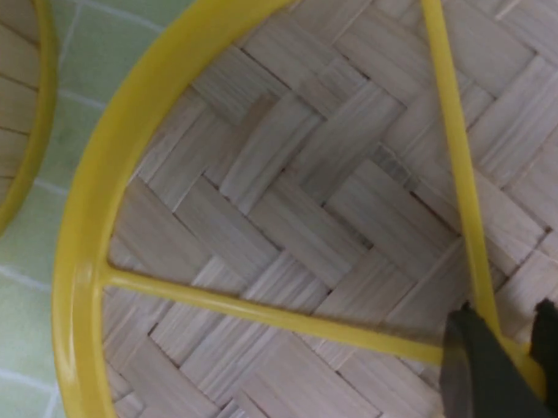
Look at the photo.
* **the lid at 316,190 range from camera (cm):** 21.8
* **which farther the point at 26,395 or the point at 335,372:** point at 26,395
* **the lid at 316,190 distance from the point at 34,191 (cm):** 13.4
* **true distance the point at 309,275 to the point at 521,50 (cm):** 11.8
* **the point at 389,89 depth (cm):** 21.7
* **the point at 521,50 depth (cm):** 21.3
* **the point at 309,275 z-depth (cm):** 21.5
